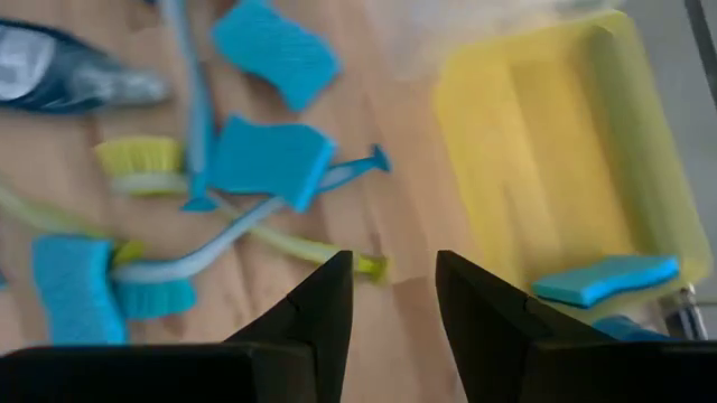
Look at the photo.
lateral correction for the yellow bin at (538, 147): right
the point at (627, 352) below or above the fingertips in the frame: below
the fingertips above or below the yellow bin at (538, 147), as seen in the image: below
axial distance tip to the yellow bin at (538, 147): 0.28m
